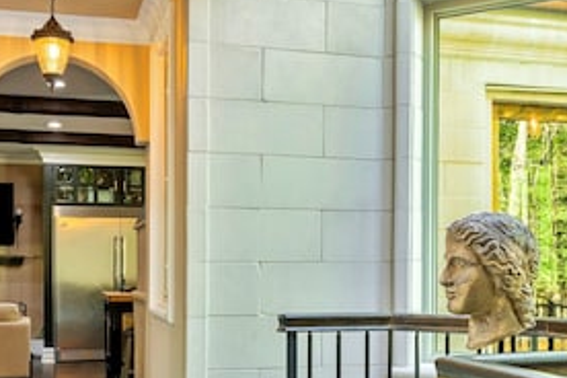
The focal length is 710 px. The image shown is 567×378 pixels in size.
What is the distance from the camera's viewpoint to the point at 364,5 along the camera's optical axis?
3.41 m

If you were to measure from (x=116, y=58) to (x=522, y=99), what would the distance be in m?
2.44

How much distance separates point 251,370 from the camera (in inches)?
122

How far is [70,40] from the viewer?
391cm

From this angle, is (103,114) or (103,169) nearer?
(103,114)

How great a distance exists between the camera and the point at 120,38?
4464mm

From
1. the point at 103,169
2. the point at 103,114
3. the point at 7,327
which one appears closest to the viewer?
the point at 7,327

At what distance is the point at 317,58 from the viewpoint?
3322mm

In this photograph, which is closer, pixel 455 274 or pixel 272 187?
pixel 455 274

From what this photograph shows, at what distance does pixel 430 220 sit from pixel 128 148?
21.9ft

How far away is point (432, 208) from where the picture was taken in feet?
11.0

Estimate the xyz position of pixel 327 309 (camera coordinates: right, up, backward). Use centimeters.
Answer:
(20, -56, -324)

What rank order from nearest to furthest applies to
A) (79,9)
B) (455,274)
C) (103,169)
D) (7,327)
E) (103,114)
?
(455,274), (79,9), (7,327), (103,114), (103,169)

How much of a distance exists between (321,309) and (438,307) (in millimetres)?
559

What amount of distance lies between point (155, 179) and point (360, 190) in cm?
158

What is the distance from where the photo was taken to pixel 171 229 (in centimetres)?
353

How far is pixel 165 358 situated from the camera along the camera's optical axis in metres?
3.66

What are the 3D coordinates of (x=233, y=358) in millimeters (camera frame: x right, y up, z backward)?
(-225, -753, -3078)

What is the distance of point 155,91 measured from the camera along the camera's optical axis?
4.29 meters

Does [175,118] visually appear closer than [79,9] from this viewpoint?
Yes

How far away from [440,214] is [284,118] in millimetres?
854

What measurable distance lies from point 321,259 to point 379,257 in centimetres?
28

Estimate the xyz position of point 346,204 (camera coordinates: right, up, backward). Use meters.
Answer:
(0.28, -0.08, -3.29)
